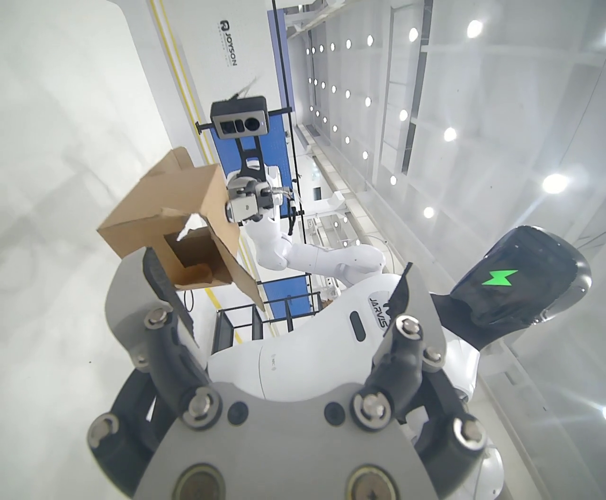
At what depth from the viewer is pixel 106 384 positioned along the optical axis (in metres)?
0.295

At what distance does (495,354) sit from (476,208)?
2613 mm

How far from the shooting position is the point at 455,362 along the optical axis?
0.403 meters

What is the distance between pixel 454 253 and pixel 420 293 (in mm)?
5129

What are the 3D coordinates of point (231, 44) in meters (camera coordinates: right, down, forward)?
(-0.610, -2.184, 2.246)

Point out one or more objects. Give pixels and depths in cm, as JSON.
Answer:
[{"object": "blue panel", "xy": [285, 290], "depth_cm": 413.0}]

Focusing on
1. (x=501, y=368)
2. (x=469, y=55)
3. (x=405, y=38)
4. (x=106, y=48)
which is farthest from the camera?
(x=405, y=38)

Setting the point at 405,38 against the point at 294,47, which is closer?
the point at 405,38

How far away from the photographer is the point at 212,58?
232.2cm

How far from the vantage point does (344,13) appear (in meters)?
5.022

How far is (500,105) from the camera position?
2.996m

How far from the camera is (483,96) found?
125.06 inches

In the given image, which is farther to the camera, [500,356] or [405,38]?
[405,38]

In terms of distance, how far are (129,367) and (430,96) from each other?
219.18 inches

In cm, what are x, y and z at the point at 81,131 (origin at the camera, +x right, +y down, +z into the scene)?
(-31.2, -18.3, 31.6)

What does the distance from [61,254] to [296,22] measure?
698.1cm

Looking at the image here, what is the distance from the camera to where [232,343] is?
7.820ft

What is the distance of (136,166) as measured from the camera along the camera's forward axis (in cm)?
45.3
